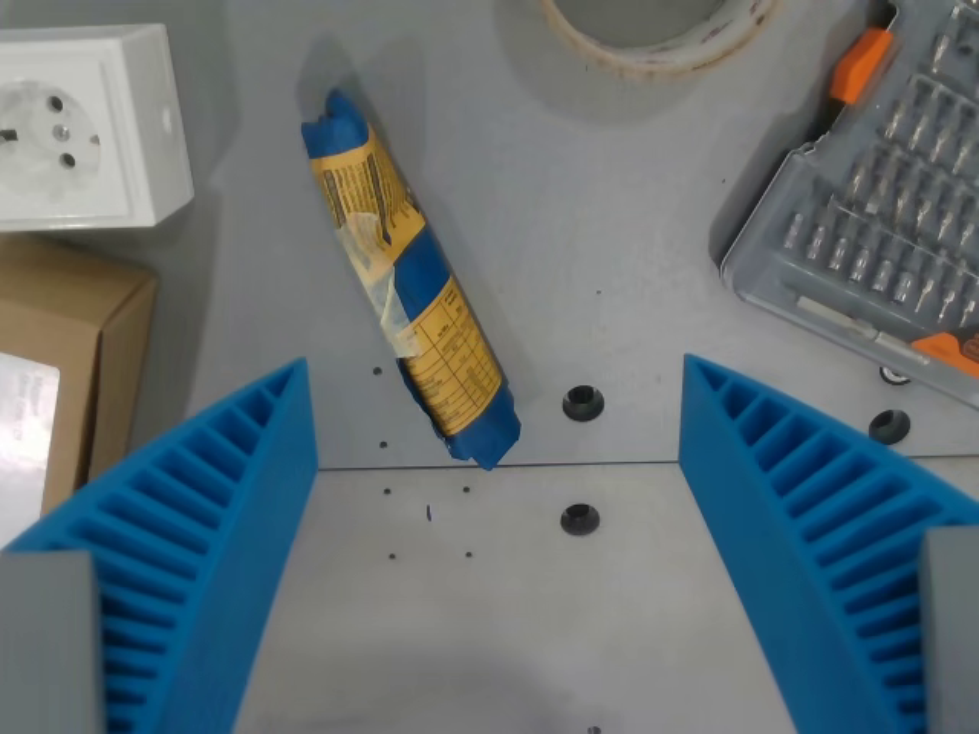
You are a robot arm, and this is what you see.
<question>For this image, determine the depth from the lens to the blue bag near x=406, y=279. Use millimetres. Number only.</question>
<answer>342</answer>
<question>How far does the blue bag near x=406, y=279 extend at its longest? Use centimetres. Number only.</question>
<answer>14.9</answer>
